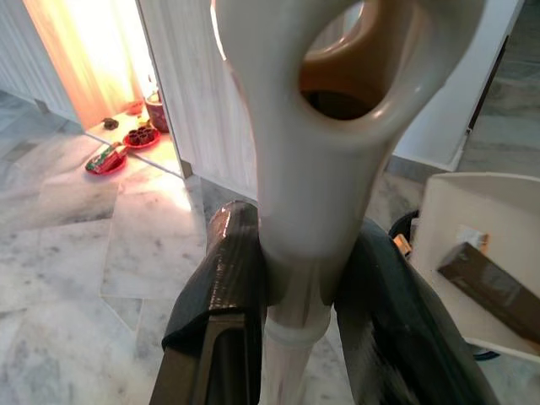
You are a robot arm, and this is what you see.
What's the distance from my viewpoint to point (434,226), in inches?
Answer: I'd say 20.8 inches.
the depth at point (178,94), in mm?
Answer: 1092 millimeters from the camera.
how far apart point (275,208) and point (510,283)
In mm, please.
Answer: Straight line: 534 millimeters.
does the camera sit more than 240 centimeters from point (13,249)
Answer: No.
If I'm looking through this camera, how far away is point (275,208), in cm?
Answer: It's about 6.5 centimeters away.
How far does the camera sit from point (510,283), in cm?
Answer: The camera is 47.2 centimeters from point (510,283).
